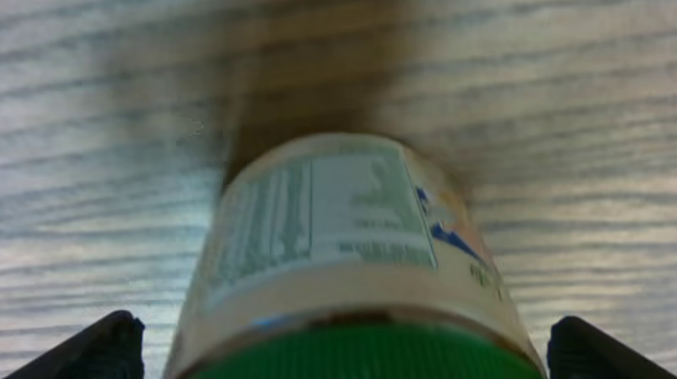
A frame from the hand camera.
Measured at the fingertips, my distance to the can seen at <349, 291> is 3.0 centimetres.
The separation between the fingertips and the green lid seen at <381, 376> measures 3.7 centimetres.
